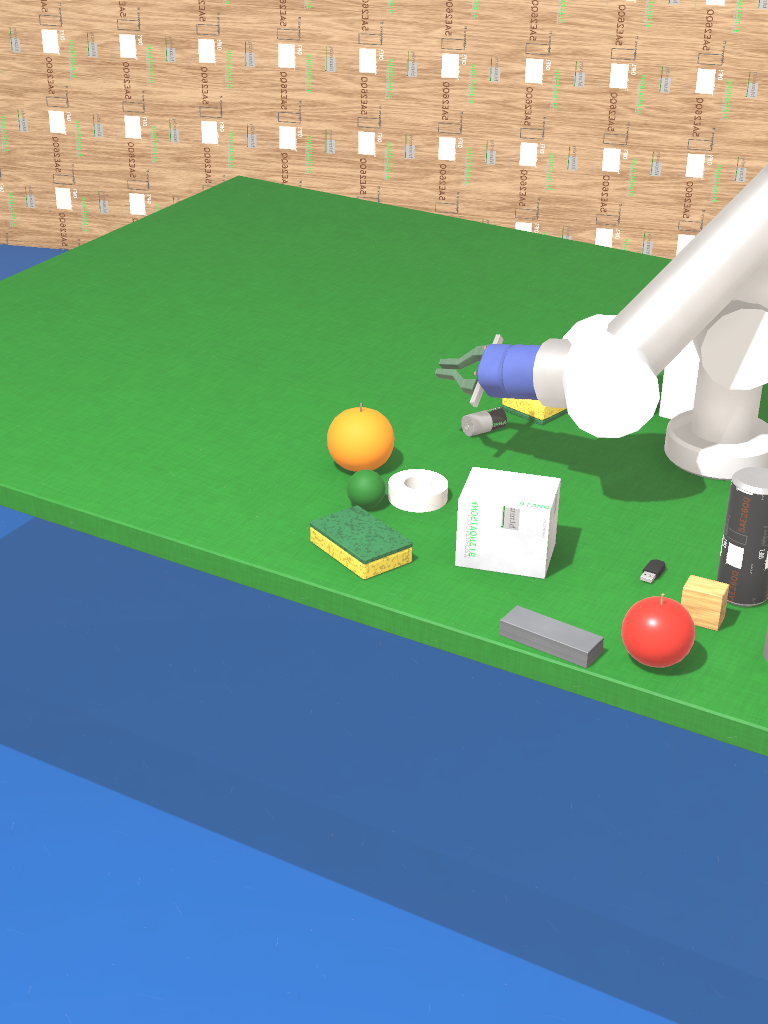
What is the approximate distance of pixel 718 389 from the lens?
5.712 feet

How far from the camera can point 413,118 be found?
4.071 meters

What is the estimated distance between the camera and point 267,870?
218.5 centimetres

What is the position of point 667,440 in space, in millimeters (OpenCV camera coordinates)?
(334, -84, 1804)

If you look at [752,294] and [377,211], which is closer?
[752,294]

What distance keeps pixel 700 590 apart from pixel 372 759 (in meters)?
1.034

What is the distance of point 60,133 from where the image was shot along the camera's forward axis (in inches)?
167.87

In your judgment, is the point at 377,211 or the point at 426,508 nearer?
the point at 426,508

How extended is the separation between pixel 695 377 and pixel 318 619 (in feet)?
3.557

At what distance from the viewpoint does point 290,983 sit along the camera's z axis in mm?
2000

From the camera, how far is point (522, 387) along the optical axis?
167.8 cm

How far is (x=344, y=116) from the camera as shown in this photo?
13.455 ft

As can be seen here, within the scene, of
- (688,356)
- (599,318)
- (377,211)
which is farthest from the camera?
(377,211)

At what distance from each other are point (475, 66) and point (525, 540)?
270.3cm

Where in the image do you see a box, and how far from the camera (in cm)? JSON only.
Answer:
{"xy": [507, 522], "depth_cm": 154.6}

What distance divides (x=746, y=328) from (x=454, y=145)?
2536mm

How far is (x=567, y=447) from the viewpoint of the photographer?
1.831 meters

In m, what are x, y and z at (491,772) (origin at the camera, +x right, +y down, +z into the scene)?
(0.168, 0.406, 2.387)

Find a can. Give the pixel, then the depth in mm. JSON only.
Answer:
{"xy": [746, 538], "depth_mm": 1489}
